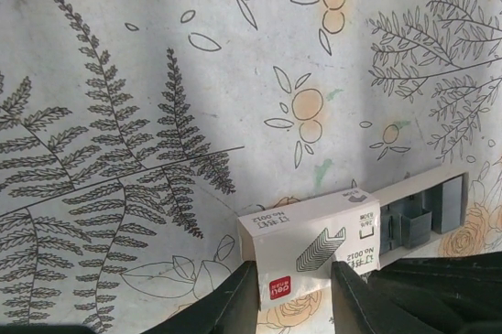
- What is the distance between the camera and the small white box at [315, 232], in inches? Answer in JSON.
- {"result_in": 5.6}
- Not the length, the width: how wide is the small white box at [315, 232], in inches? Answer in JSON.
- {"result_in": 1.3}
